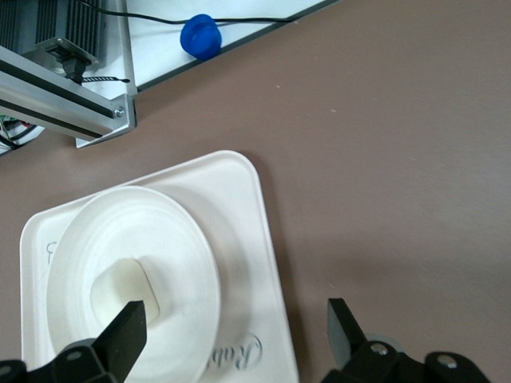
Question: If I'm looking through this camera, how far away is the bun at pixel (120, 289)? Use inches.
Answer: approx. 10.2 inches

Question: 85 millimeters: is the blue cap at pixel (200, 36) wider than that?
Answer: no

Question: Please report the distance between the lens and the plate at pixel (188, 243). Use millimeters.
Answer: approx. 286 millimeters

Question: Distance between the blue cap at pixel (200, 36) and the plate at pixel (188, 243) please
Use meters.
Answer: approx. 0.203 meters

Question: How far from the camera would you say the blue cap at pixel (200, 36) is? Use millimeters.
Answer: approx. 304 millimeters

